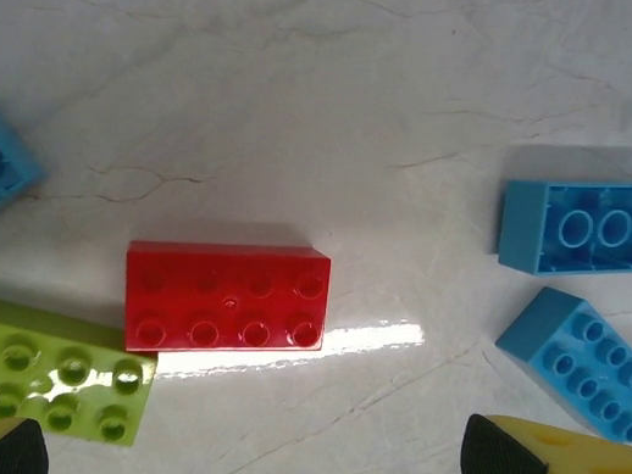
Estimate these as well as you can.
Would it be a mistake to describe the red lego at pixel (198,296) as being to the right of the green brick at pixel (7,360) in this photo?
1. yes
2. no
2
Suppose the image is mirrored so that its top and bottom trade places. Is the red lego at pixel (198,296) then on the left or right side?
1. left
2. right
1
